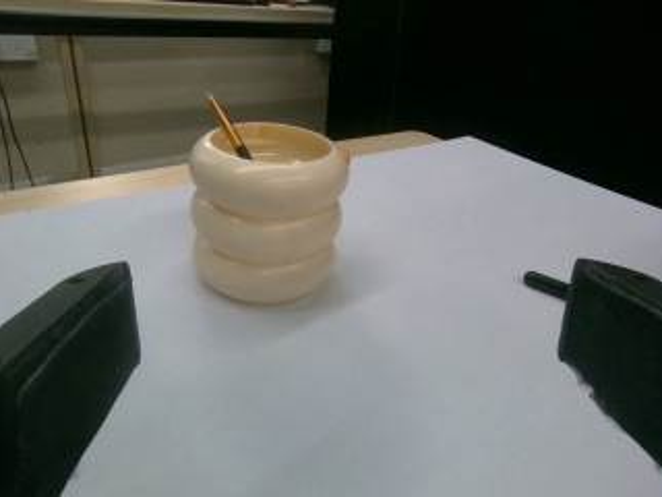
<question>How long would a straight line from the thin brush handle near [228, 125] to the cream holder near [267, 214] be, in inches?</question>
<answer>3.0 inches</answer>
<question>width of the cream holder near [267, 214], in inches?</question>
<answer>3.8 inches</answer>
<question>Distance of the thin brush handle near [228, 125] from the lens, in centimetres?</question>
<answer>29.6 centimetres</answer>
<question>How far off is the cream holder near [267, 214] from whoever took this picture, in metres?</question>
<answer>0.263 metres</answer>
